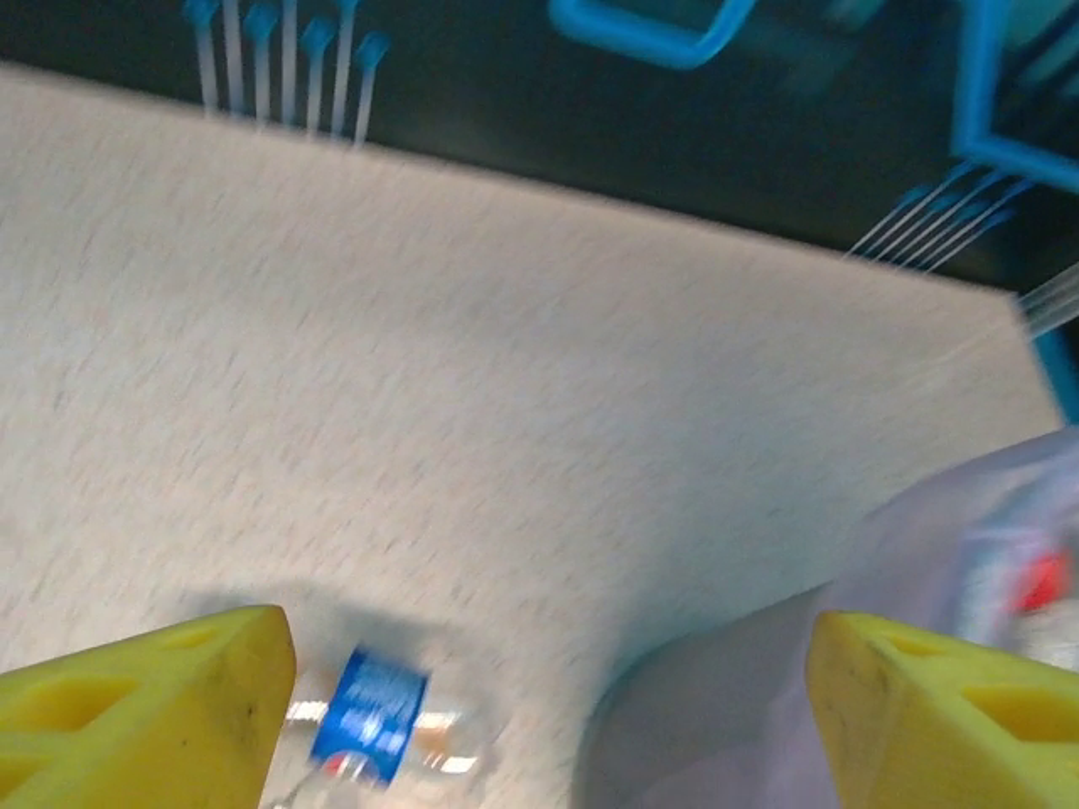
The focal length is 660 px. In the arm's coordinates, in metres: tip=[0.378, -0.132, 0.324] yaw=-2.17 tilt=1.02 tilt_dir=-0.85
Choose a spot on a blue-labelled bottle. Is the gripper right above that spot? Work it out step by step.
Blue-labelled bottle: at (373, 718)
Going straight down, the gripper lands at: (353, 720)
Offset right in the picture ≈ 0.009 m
Offset up in the picture ≈ 0.001 m
Picture right, in the arm's axes = (cos(yaw), sin(yaw)) = (cos(-2.17), sin(-2.17)) = (-0.564, -0.826)
Picture up, in the arm's axes = (-sin(yaw), cos(yaw)) = (0.826, -0.564)
Move = offset right × picture right + offset up × picture up = 0.009 × (-0.564, -0.826) + 0.001 × (0.826, -0.564) = (-0.004, -0.008) m
Goal = tip + move = (0.378, -0.132) + (-0.004, -0.008) = (0.374, -0.140) m
Length of the move = √((-0.004)² + (-0.008)²) = 0.009 m
Lined up (within 0.02 m)? 0.009 < 0.02, so yes
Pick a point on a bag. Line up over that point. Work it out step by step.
Bag: at (944, 558)
Going straight down, the gripper lands at: (353, 720)
Offset right in the picture ≈ 0.137 m
Offset up in the picture ≈ 0.035 m
Picture right, in the arm's axes = (cos(yaw), sin(yaw)) = (cos(-2.17), sin(-2.17)) = (-0.564, -0.826)
Picture up, in the arm's axes = (-sin(yaw), cos(yaw)) = (0.826, -0.564)
Move = offset right × picture right + offset up × picture up = 0.137 × (-0.564, -0.826) + 0.035 × (0.826, -0.564) = (-0.048, -0.133) m
Goal = tip + move = (0.378, -0.132) + (-0.048, -0.133) = (0.330, -0.265) m
Length of the move = √((-0.048)² + (-0.133)²) = 0.141 m
Lined up to begin with (within 0.02 m)? 0.141 ≥ 0.02, so no
